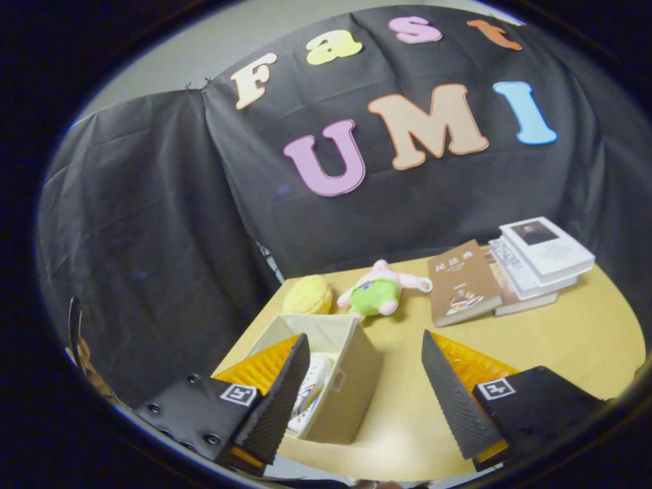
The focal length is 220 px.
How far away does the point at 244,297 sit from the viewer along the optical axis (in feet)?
3.192

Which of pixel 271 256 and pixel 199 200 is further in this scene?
pixel 271 256

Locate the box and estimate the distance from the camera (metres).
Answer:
(348, 381), 0.292 metres

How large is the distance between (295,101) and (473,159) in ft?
2.496

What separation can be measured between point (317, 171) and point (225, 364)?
943 mm

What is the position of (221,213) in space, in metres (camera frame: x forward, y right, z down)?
(0.984, -0.506, -0.170)

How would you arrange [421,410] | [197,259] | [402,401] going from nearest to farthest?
[421,410] < [402,401] < [197,259]

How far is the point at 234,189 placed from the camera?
40.84 inches

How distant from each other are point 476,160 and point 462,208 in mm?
217

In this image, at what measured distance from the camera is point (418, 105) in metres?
0.594

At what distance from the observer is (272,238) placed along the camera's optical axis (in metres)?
1.105

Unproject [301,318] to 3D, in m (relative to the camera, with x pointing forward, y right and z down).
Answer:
(0.435, -0.056, 0.172)

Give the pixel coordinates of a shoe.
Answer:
(314, 393)

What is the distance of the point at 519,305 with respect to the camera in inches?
13.34

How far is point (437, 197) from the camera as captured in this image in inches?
28.96

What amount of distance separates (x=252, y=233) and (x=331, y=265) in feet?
1.437

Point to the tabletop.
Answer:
[571,339]

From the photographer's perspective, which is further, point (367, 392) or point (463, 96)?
point (463, 96)

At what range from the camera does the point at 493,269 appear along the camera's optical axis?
472mm

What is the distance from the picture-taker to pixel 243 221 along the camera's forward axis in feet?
3.520
